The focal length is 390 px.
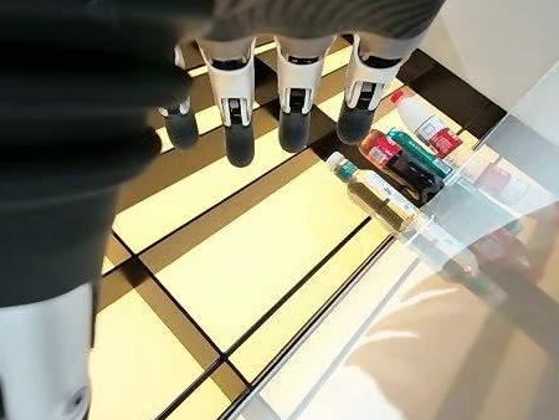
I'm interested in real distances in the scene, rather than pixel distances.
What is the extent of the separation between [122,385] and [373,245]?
0.489 meters

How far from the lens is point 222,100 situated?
0.160 m

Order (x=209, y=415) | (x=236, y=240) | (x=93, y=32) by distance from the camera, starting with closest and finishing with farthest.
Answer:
1. (x=93, y=32)
2. (x=209, y=415)
3. (x=236, y=240)

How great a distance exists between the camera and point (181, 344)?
54.6cm

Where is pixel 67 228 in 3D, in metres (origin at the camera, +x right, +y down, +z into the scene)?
(-0.033, 0.003, 0.058)

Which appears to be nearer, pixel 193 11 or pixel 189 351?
pixel 193 11

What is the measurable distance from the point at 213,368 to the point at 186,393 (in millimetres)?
48

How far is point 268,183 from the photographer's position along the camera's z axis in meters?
0.793

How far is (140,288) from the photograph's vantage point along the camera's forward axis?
58.0 centimetres

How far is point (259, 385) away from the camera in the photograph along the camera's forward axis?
0.534m

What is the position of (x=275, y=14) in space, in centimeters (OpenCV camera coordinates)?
(-0.1, -4.2, 8.9)

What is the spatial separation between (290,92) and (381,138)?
2.160 feet

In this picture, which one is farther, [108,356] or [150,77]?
[108,356]

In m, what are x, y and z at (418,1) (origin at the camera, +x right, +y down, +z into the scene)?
(0.030, -0.046, 0.095)

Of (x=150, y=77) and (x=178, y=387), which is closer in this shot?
(x=150, y=77)

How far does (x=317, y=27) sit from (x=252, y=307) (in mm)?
547

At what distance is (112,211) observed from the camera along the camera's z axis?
65 mm

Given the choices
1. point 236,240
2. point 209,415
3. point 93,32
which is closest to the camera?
point 93,32

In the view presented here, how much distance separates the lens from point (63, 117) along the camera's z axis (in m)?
0.053

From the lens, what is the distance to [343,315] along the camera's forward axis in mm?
616

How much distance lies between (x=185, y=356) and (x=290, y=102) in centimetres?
47.0

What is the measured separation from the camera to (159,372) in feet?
1.690

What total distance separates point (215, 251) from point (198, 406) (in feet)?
0.800
